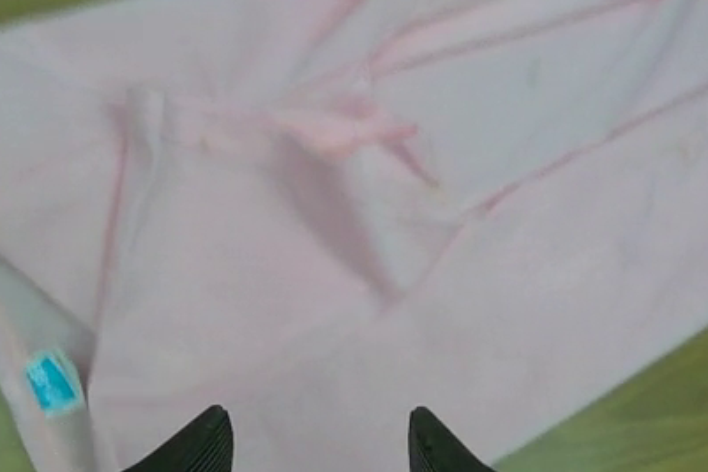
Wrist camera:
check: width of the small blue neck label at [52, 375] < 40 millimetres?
yes
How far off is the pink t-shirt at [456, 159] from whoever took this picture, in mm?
I'd say 330 millimetres.
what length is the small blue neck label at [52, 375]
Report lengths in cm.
About 2.6 centimetres, I think.
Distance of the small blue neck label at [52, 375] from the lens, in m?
It's 0.274 metres away.
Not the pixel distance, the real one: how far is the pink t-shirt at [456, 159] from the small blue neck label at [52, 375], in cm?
I'd say 20.4 centimetres.
